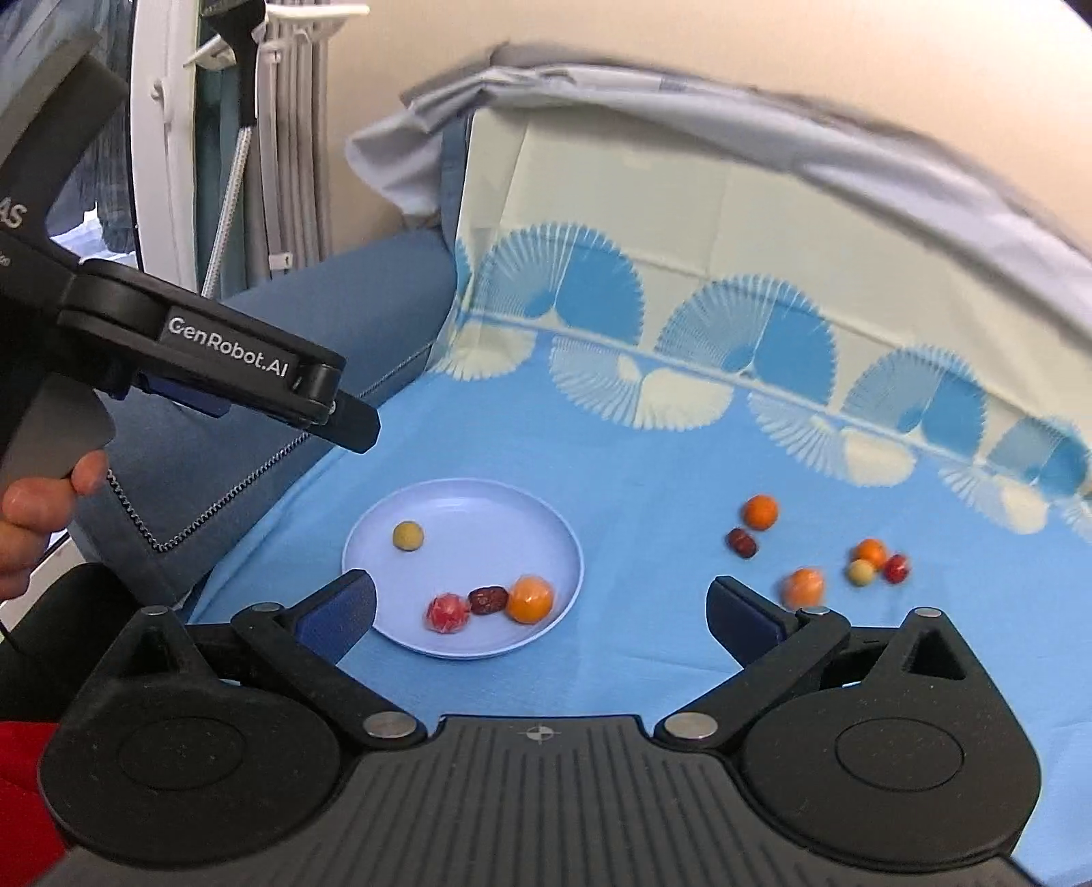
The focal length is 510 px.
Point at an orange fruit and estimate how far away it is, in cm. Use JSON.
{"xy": [530, 599], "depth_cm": 37.3}
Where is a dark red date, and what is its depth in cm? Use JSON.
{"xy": [486, 599], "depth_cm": 37.9}
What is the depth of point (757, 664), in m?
0.07
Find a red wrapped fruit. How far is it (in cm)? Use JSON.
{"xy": [446, 613], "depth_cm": 35.9}
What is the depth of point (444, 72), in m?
0.65
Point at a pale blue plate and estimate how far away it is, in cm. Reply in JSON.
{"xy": [437, 498], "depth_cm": 47.7}
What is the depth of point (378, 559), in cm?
41.7
